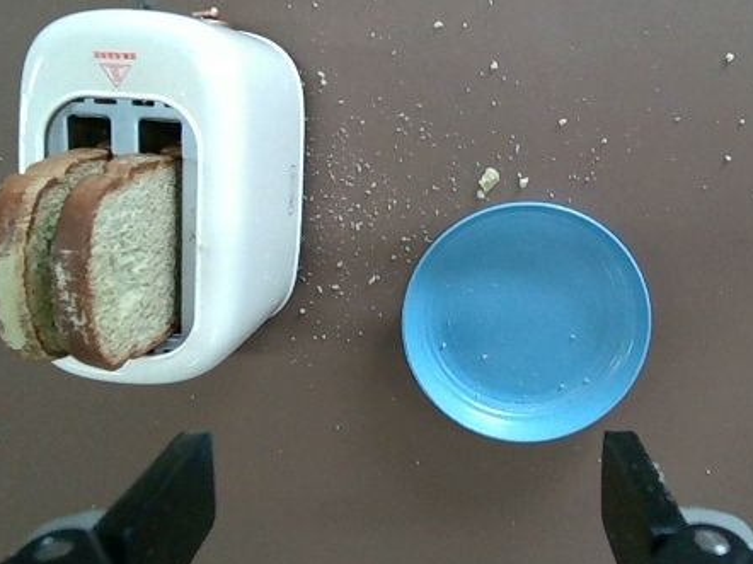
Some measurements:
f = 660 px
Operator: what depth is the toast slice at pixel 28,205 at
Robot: ~12.3 in
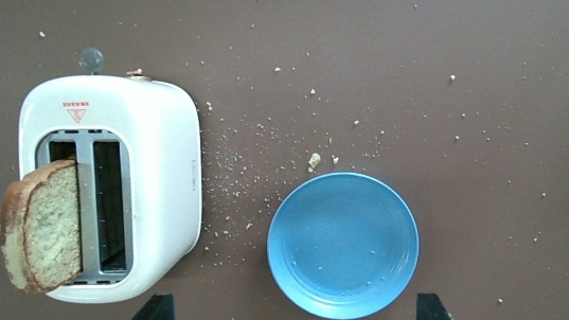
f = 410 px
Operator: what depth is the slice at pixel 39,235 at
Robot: ~13.5 in
